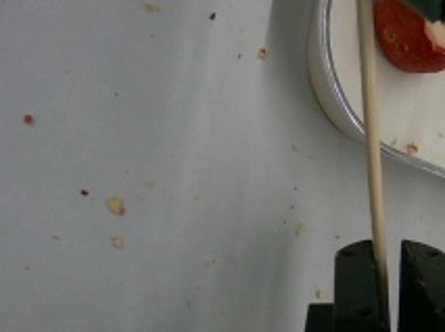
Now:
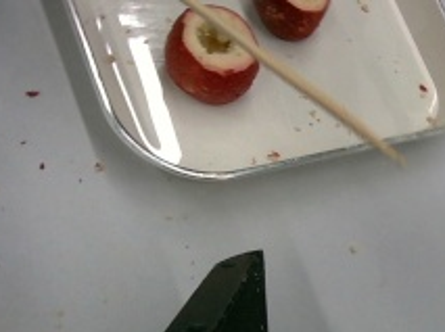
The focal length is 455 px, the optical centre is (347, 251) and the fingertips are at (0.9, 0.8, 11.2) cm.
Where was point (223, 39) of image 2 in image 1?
out of view
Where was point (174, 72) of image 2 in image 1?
[388, 12]
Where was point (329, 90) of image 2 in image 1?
out of view
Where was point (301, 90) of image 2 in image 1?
out of view
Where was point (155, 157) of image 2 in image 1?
[341, 95]
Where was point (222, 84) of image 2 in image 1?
[424, 55]
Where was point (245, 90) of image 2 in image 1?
[430, 72]
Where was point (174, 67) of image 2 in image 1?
[393, 9]
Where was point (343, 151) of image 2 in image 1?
out of view
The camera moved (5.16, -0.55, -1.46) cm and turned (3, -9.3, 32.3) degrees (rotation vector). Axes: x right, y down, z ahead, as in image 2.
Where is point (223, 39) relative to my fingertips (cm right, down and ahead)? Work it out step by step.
Same point in image 1: out of view, so can't triangulate
Depth by eye ≈ 14.9 cm
Right of the camera = (x − centre x) × depth ÷ focal length = (223 − 347) × 14.9 ÷ 455 = -4.1 cm
Down from the camera = (y − centre y) × depth ÷ focal length = (39 − 251) × 14.9 ÷ 455 = -6.9 cm
From the fingertips = (right, down, depth) − fingertips = (-4.1, -6.9, 14.9) − (0.9, 0.8, 11.2) = (-5.0, -7.7, 3.7) cm
If I closed now, would that point be between the fingertips? no
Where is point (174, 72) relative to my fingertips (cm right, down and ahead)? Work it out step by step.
Same point in image 1: (388, 12)
Lens distortion: small
Corrected for the turn = (388, 12) rotated by (-3, 9.3, -32.3) degrees = (332, 34)
Disparity in x = 332 − 174 = 158 px
Pixels from centre = 332 − 347 = -15 px
Depth = (focal length × move right − pixels from centre × move ahead) ÷ disparity = (455 × 5.16 − (-15) × (-1.46)) ÷ 158 = (2347.8 − 21.9) ÷ 158 = 2325.9 ÷ 158 = 14.7 cm
Right of the camera = (x − centre x) × depth ÷ focal length = (174 − 347) × 14.7 ÷ 455 = -5.6 cm
Down from the camera = (y − centre y) × depth ÷ focal length = (72 − 251) × 14.7 ÷ 455 = -5.8 cm
From the fingertips = (right, down, depth) − fingertips = (-5.6, -5.8, 14.7) − (0.9, 0.8, 11.2) = (-6.5, -6.6, 3.5) cm
If I closed now, would that point be between the fingertips? no
